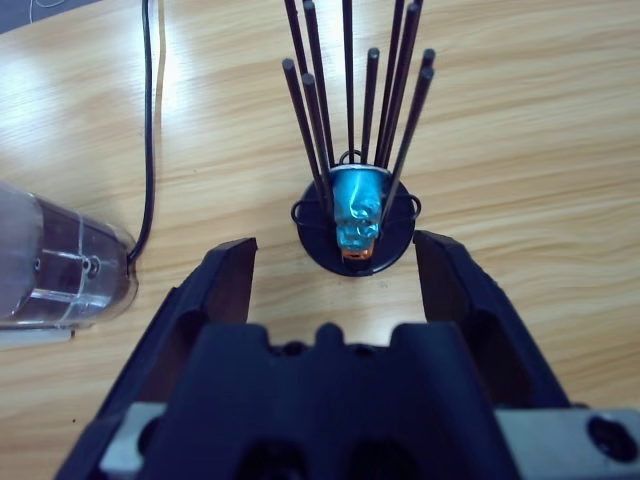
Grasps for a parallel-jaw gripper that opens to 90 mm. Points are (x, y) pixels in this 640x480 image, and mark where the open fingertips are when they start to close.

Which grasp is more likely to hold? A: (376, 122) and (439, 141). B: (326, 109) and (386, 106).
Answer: A

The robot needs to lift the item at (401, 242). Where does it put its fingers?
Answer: [[272, 135], [442, 127]]

